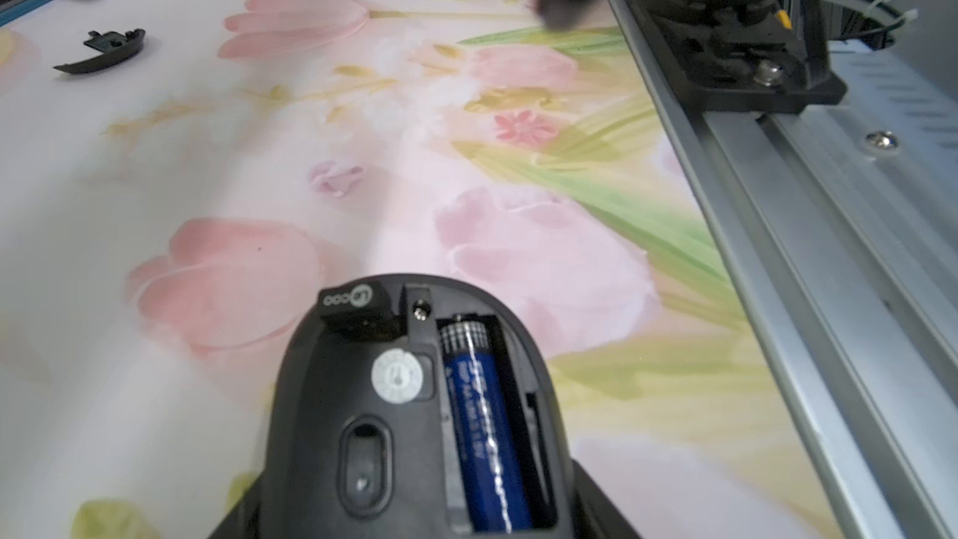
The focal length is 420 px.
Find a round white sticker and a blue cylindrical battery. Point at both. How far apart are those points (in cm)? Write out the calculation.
Round white sticker: pixel (397, 376), depth ~ 7.9 cm
Blue cylindrical battery: pixel (498, 504), depth ~ 6.9 cm
Gap across the image ~ 2.4 cm
Depth gap = 7.9 - 6.9 = 1.0 cm
Straight-line distance = sqrt(gap across the image**2 + depth gap**2) = sqrt(2.4**2 + 1.0**2) = 2.6 cm
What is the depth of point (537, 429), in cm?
7.7
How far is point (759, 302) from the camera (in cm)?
13.2
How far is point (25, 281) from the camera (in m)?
0.141
